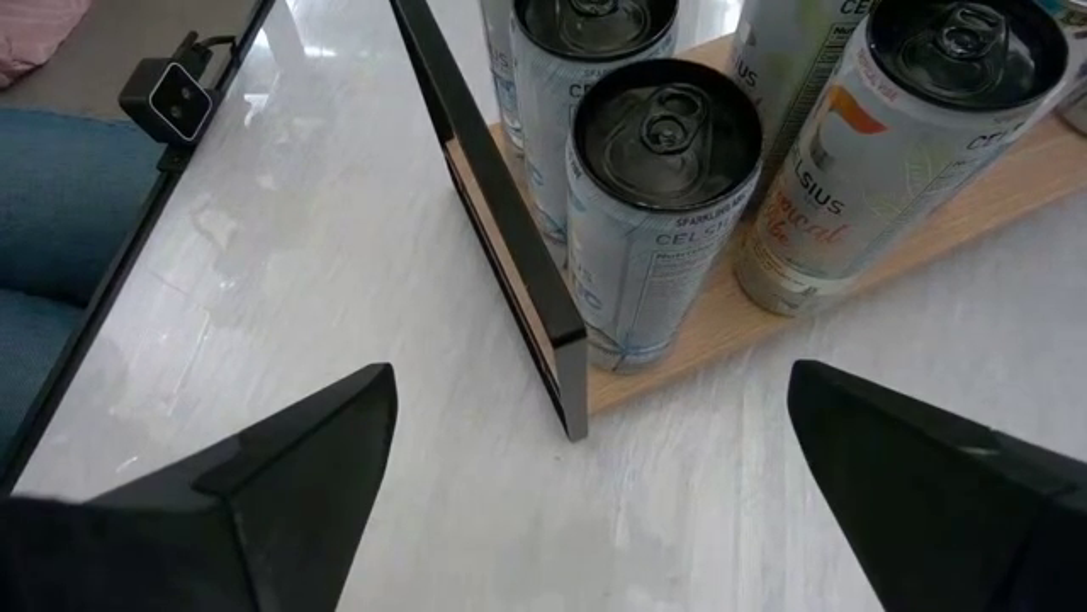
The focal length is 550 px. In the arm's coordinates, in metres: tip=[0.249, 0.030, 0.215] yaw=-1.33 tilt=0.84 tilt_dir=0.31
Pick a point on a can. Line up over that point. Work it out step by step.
Can: pixel (666, 138)
Where the gripper would land: (593, 525)
Error right in the image ≈ 0.023 m
Error up in the image ≈ 0.082 m
Image right, in the arm's axes = (cos(yaw), sin(yaw)) = (cos(-1.33), sin(-1.33)) = (0.238, -0.971)
Image up, in the arm's axes = (-sin(yaw), cos(yaw)) = (0.971, 0.238)
Move = error right · image right + error up · image up = 0.023 · (0.238, -0.971) + 0.082 · (0.971, 0.238) = (0.085, -0.003) m
New position = tip + move = (0.249, 0.030) + (0.085, -0.003) = (0.334, 0.027) m
Length of the move = √(0.085² + (-0.003)²) = 0.085 m
Already lined up (within 0.02 m)? 0.085 ≥ 0.02, so no
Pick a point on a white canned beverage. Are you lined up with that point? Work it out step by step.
White canned beverage: pixel (941, 84)
Where the gripper would land: (593, 525)
Error right in the image ≈ 0.106 m
Error up in the image ≈ 0.100 m
Image right, in the arm's axes = (cos(yaw), sin(yaw)) = (cos(-1.33), sin(-1.33)) = (0.238, -0.971)
Image up, in the arm's axes = (-sin(yaw), cos(yaw)) = (0.971, 0.238)
Move = error right · image right + error up · image up = 0.106 · (0.238, -0.971) + 0.100 · (0.971, 0.238) = (0.122, -0.079) m
New position = tip + move = (0.249, 0.030) + (0.122, -0.079) = (0.371, -0.049) m
Length of the move = √(0.122² + (-0.079)²) = 0.145 m
Lined up (within 0.02 m)? 0.145 ≥ 0.02, so no
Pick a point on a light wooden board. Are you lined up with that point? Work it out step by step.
Light wooden board: pixel (1040, 175)
Where the gripper would land: (593, 525)
Error right in the image ≈ 0.282 m
Error up in the image ≈ 0.194 m
Image right, in the arm's axes = (cos(yaw), sin(yaw)) = (cos(-1.33), sin(-1.33)) = (0.238, -0.971)
Image up, in the arm's axes = (-sin(yaw), cos(yaw)) = (0.971, 0.238)
Move = error right · image right + error up · image up = 0.282 · (0.238, -0.971) + 0.194 · (0.971, 0.238) = (0.255, -0.228) m
New position = tip + move = (0.249, 0.030) + (0.255, -0.228) = (0.504, -0.198) m
Length of the move = √(0.255² + (-0.228)²) = 0.342 m
Lined up (within 0.02 m)? 0.342 ≥ 0.02, so no
